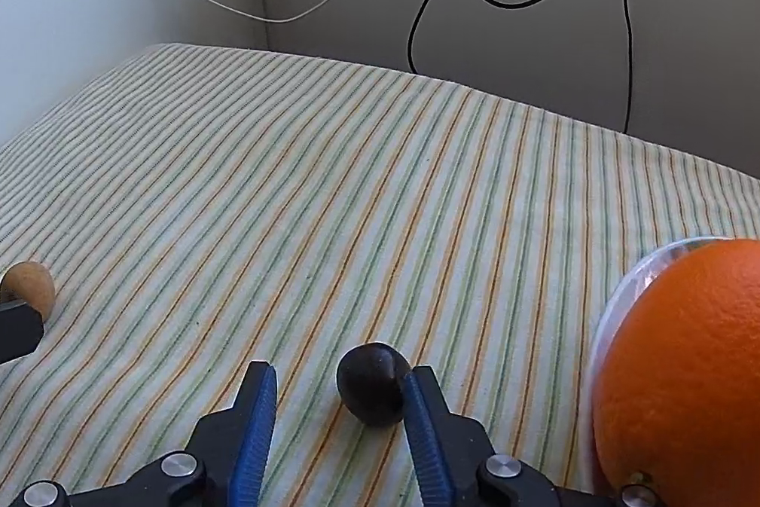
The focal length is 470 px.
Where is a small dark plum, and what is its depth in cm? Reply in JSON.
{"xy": [371, 393], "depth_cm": 12.8}
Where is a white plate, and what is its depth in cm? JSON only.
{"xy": [611, 305], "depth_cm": 12.1}
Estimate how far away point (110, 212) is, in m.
0.210
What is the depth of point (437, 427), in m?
0.092
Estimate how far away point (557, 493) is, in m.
0.068
